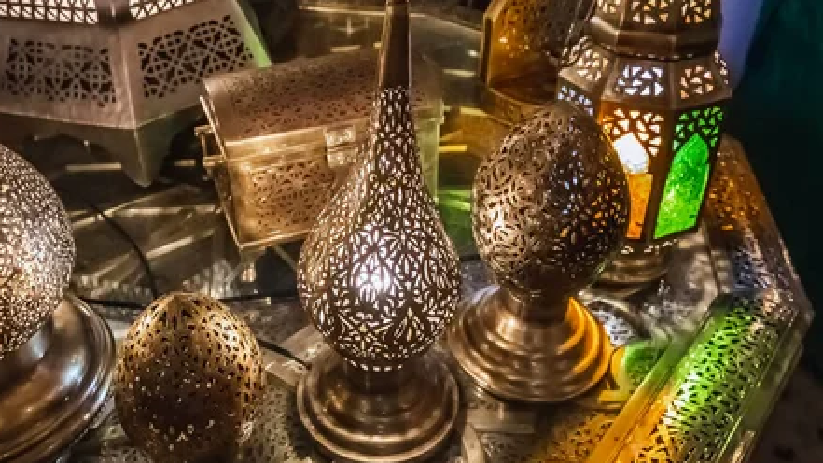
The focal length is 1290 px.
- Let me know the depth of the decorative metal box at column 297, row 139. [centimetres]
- about 119.2 centimetres
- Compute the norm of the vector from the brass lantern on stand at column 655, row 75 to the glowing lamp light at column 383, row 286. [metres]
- about 0.318 metres
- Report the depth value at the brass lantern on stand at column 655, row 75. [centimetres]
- about 108.2 centimetres
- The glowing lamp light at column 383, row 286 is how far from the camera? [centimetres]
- about 95.8 centimetres
